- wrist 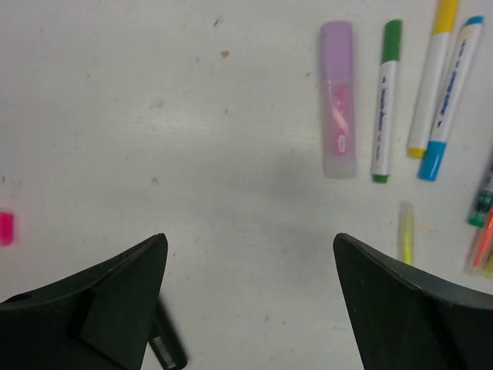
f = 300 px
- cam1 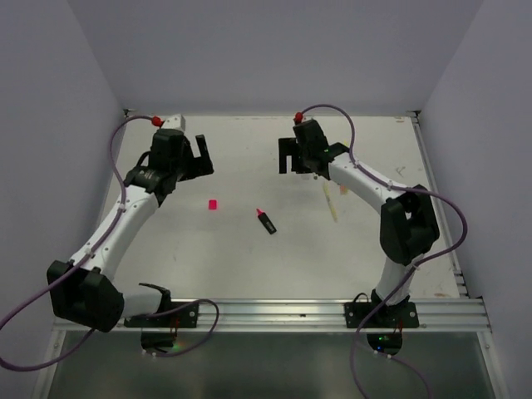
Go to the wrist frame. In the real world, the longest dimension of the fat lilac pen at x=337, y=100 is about 0.122m.
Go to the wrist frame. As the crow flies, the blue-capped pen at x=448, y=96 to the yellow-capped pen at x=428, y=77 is 0.021m.
